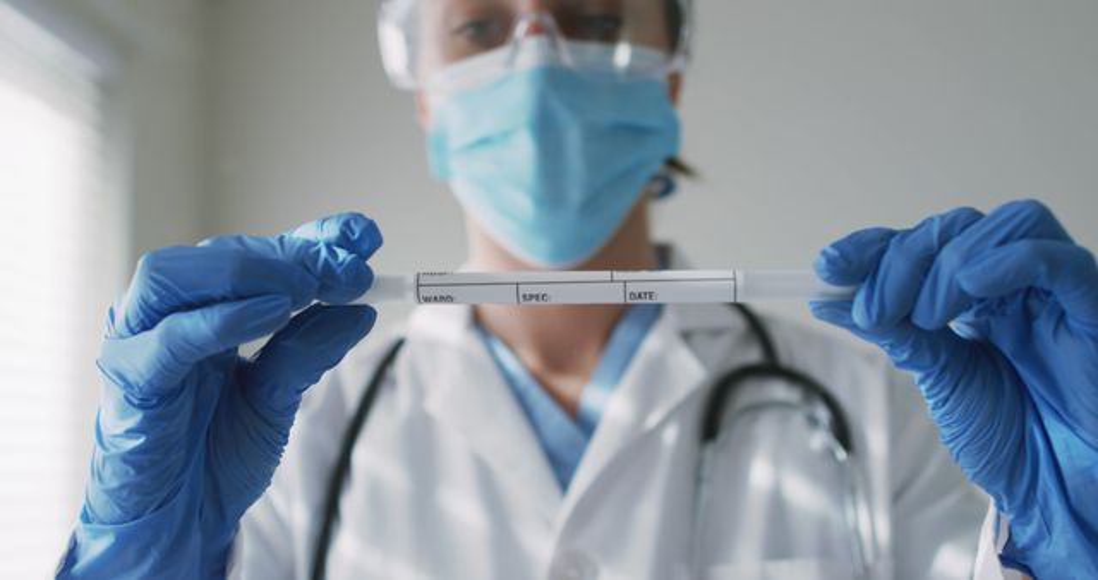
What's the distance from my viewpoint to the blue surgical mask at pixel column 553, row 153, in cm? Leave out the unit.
64.3
